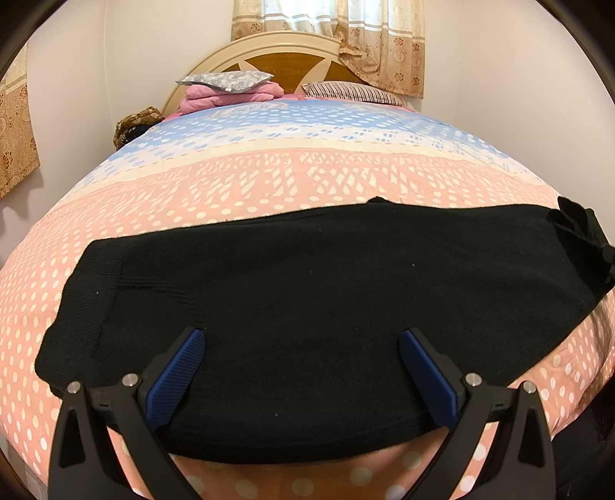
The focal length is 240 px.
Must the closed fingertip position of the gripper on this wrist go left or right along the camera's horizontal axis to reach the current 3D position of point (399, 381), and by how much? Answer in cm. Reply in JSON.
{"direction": "right", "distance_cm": 4.3}

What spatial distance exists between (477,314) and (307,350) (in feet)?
0.344

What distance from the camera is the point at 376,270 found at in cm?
13.4

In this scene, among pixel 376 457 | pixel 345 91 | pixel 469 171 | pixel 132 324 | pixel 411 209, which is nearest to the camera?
pixel 376 457

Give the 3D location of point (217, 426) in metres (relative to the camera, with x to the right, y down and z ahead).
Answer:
(-0.032, 0.062, 0.071)

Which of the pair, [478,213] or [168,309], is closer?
[168,309]

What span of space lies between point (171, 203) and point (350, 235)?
19.9cm

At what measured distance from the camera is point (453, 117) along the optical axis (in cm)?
156.4

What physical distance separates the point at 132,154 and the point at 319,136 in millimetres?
473

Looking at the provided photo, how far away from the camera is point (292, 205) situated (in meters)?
0.217

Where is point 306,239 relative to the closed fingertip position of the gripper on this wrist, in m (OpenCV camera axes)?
(0.004, -0.051, 0.019)

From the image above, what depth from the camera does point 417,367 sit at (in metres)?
0.082

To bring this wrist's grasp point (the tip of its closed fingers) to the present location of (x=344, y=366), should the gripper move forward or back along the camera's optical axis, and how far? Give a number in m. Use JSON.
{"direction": "back", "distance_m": 0.036}

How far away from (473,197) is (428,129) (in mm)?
584

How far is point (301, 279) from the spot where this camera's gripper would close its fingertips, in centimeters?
2.6

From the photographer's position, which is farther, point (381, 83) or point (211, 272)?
point (381, 83)

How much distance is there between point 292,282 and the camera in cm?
13.0

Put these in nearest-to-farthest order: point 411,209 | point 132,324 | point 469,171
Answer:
point 132,324 → point 411,209 → point 469,171

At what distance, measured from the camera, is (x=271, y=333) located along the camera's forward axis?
4.26 inches

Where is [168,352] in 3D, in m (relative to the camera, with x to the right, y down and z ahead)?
(-0.054, 0.036, 0.080)

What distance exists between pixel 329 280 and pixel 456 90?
2.495 meters

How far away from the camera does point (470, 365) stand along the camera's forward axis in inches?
3.55

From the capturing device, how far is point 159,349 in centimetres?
9.7

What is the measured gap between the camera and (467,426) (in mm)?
42

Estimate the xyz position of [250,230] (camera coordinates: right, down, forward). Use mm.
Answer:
(-33, -22, 152)

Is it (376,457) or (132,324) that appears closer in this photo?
(376,457)

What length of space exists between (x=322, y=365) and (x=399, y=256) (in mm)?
87
